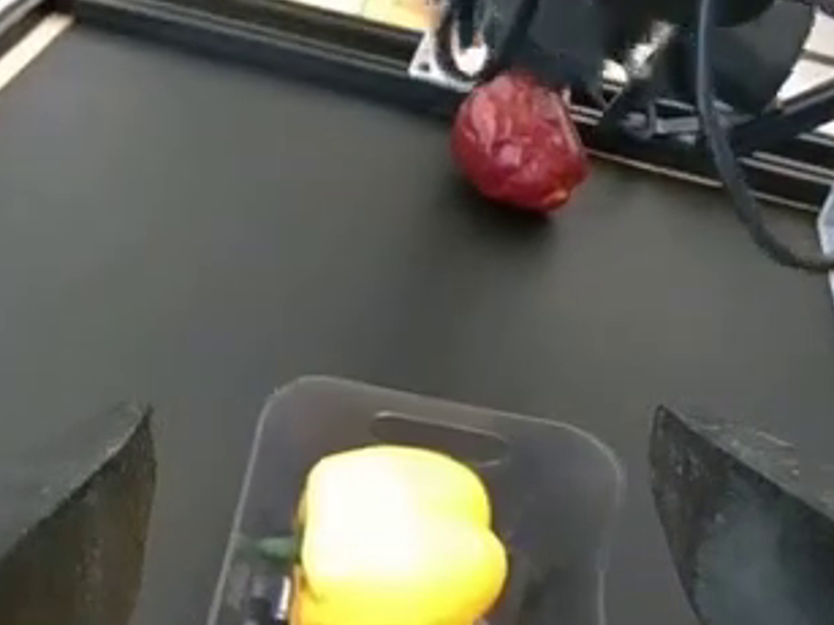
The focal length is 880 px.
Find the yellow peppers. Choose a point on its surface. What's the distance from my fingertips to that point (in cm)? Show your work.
Where the fingertips would meet: at (409, 440), depth ≈ 11.0 cm
Yellow peppers: at (397, 550), depth ≈ 31.1 cm
Ahead = object depth - fingertip depth = 31.1 - 11.0 = 20.1 cm
Right of the fingertips ≈ 1.4 cm
Down from the fingertips ≈ 7.4 cm
Straight-line distance = √(ahead² + right² + down²) = √(20.1² + 1.4² + 7.4²) = 21.5 cm
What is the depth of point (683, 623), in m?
0.379
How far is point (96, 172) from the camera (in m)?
0.554
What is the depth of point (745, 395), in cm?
47.9
